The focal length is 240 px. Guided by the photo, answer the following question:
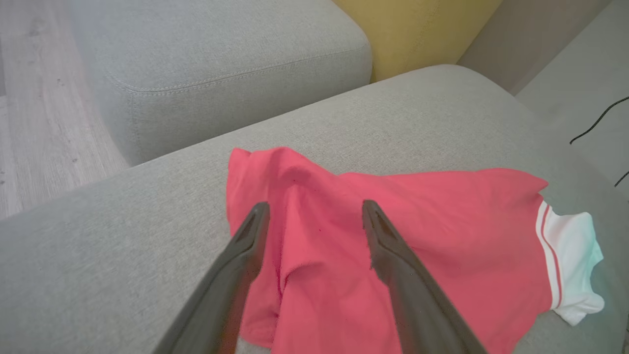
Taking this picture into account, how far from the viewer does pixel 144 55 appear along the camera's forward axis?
36.4cm

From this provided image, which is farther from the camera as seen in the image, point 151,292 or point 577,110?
point 577,110

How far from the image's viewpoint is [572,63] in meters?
0.67

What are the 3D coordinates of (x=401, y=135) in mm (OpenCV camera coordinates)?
(124, -74, 341)

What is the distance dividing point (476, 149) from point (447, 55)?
1.438 feet

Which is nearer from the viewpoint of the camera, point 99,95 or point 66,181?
point 99,95

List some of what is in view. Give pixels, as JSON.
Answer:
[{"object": "red garment", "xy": [443, 221]}]

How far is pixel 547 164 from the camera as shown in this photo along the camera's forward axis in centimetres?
39.9

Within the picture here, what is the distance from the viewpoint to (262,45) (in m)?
0.44

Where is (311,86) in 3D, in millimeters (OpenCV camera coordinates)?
(-5, -214, 506)

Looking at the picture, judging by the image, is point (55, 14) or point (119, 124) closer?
point (119, 124)

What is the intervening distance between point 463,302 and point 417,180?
0.12 metres

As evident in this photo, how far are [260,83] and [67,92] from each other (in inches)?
28.86

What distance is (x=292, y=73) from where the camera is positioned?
467 millimetres

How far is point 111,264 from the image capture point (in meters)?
0.19

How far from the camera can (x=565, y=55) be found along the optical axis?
2.205 ft

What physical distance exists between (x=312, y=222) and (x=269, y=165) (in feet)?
0.17

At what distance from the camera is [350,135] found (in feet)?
1.06
